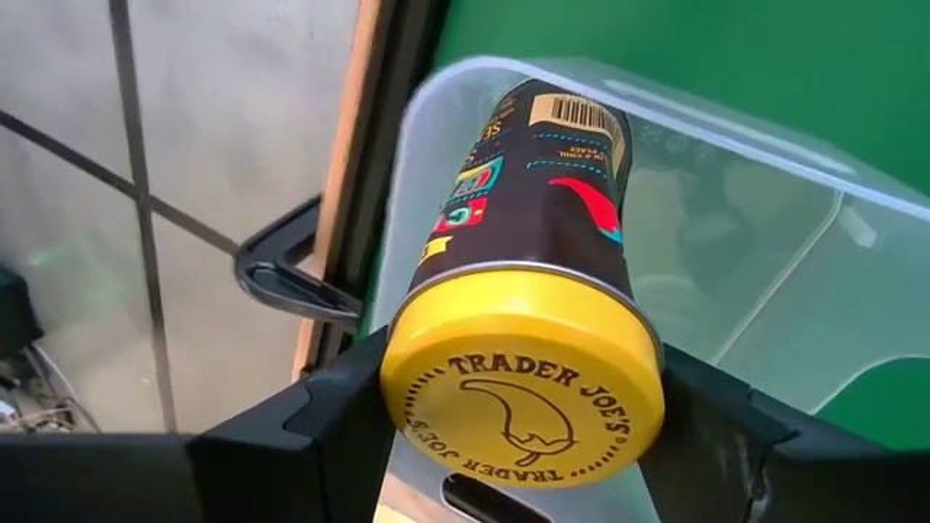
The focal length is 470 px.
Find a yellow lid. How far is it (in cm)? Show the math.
Location: (520, 385)
Opposite edges: (383, 368), (659, 388)
Size in the image = √((659 - 383)² + (388 - 368)²) = 277 px
Physical size ≈ 4.3 cm
Distance from the camera = focal length × physical size / size in the image = 470 × 4.3 / 277 = 7.3 cm
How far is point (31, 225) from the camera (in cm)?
198.6
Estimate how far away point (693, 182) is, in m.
0.175
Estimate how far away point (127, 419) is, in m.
2.621
